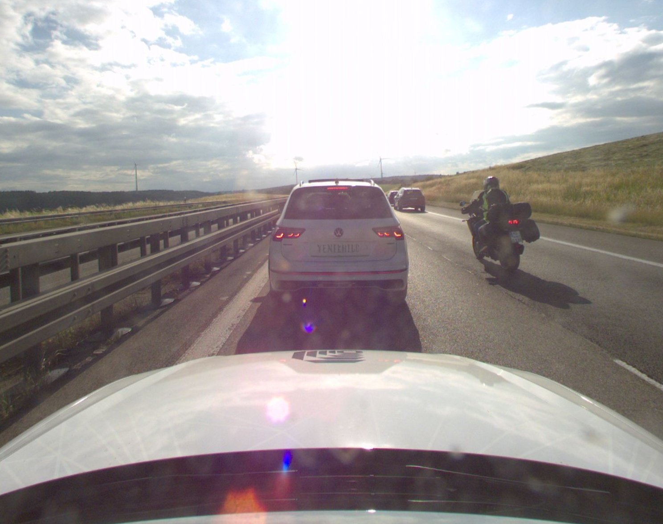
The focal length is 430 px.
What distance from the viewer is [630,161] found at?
155 ft

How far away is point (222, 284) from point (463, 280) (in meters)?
3.92

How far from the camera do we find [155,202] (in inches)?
1600

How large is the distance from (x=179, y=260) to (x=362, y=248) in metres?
2.64

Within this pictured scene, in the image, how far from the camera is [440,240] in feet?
41.1

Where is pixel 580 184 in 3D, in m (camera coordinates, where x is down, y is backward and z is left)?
(-6.44, -35.89, -20.62)

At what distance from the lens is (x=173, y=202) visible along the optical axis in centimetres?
4541

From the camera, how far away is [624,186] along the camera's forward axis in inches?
1201

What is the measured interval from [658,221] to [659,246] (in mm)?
6760

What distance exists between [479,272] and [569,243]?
5374 mm

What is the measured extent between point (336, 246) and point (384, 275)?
665 millimetres

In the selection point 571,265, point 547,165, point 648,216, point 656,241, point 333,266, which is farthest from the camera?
point 547,165

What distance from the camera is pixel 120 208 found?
3653 cm

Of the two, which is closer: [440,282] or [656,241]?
[440,282]

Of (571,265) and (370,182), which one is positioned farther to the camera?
(571,265)

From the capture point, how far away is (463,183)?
61.9 meters

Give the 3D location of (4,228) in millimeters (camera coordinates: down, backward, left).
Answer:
(-1626, -20859, 16125)

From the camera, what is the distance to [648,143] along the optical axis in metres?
59.2

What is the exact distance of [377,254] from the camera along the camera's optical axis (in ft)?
17.1

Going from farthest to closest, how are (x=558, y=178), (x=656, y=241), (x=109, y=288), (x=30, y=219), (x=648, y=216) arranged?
(x=558, y=178) > (x=30, y=219) > (x=648, y=216) > (x=656, y=241) > (x=109, y=288)

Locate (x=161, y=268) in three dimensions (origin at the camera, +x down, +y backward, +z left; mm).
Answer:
(71, -5614, 2210)

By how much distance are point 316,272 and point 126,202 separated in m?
34.7

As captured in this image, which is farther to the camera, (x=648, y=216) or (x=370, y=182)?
(x=648, y=216)
